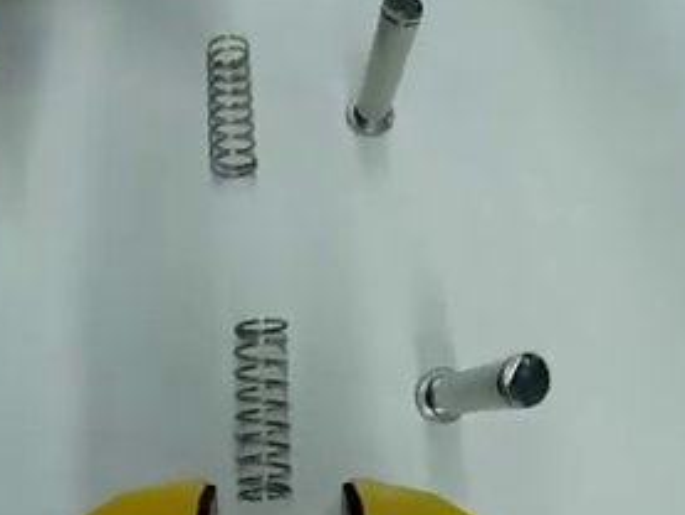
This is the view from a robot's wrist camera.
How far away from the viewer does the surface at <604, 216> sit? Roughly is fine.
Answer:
7 in
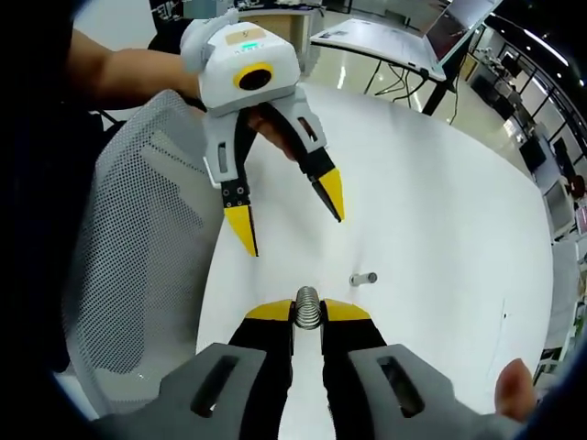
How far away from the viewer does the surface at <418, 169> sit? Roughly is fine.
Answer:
12 in
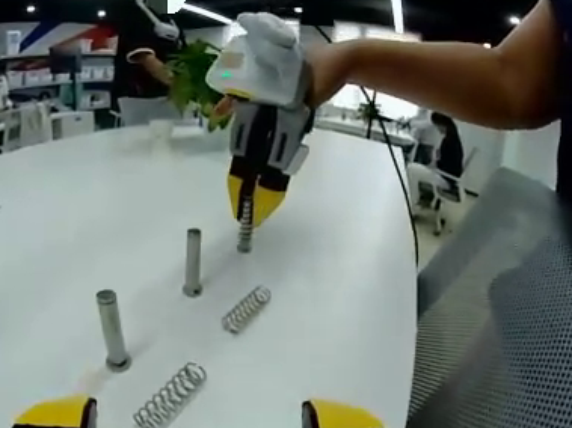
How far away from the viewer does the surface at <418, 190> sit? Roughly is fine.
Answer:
135 in
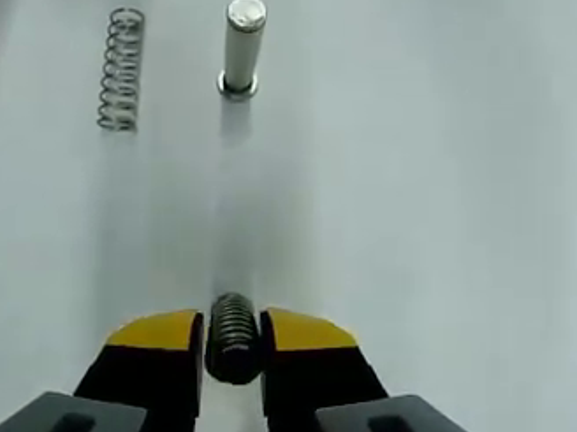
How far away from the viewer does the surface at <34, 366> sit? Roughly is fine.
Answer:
5 in
